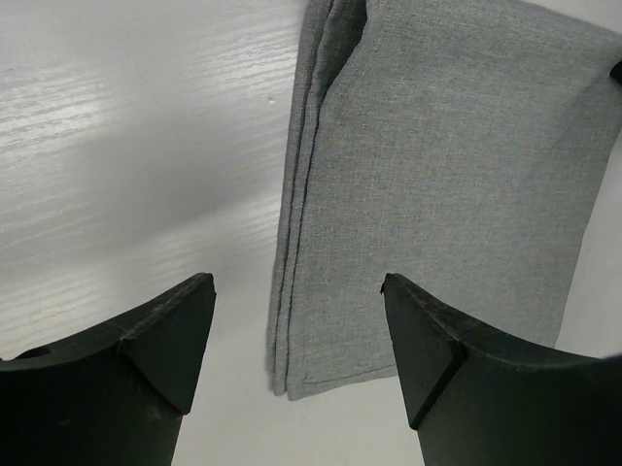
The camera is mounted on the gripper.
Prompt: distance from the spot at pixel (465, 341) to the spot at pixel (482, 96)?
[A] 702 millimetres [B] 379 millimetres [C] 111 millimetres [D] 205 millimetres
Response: D

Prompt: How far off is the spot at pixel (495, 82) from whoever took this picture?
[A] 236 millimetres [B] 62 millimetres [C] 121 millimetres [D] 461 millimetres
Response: A

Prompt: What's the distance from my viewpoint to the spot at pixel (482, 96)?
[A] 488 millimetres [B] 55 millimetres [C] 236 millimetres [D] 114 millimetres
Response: C

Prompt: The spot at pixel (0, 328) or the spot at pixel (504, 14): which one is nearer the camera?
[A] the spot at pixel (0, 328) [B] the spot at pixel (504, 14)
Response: A

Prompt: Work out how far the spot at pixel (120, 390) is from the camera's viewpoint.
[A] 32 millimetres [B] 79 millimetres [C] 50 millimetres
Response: B

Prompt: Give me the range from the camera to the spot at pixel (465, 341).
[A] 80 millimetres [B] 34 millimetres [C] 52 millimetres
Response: A

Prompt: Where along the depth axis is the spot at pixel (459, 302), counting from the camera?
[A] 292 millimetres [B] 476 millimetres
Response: A

